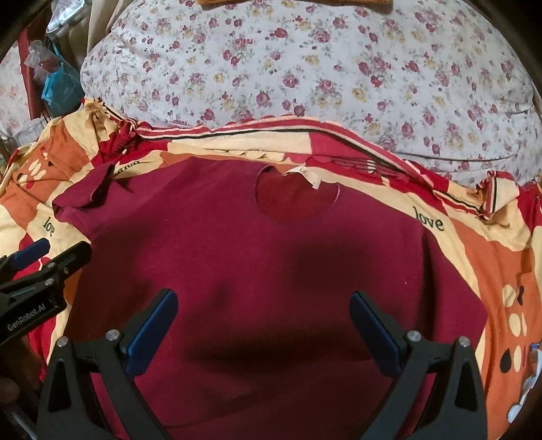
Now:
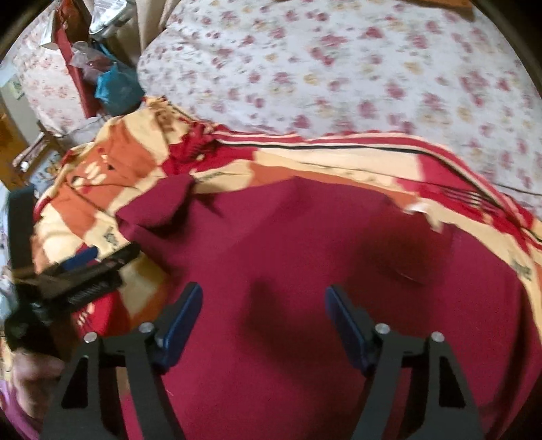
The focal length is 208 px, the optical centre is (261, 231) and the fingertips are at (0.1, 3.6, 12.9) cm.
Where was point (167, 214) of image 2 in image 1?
[90, 195]
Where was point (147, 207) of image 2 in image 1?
[77, 192]
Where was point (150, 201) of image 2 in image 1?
[79, 188]
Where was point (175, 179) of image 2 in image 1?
[99, 169]
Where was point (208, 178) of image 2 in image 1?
[128, 167]
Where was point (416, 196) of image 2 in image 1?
[302, 165]
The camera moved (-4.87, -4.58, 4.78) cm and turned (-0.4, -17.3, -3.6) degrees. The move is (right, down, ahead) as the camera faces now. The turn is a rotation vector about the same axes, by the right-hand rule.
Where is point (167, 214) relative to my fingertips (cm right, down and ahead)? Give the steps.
Match in image 1: (90, 195)
Lens distortion: too large to triangulate
Estimated depth ≈ 22.1 cm
Right of the camera ≈ -10.8 cm
Down from the camera ≈ -1.9 cm
Offset = (right, down, depth) − fingertips = (-10.8, -1.9, 22.1) − (0.1, 3.6, 12.9) = (-10.9, -5.5, 9.2) cm
Between the fingers? no
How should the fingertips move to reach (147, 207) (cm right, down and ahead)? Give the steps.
Match in image 1: (77, 192)
Lens distortion: too large to triangulate
Estimated depth ≈ 25.6 cm
Right of the camera ≈ -15.9 cm
Down from the camera ≈ -3.3 cm
Offset = (right, down, depth) − fingertips = (-15.9, -3.3, 25.6) − (0.1, 3.6, 12.9) = (-16.0, -6.9, 12.7) cm
Between the fingers? no
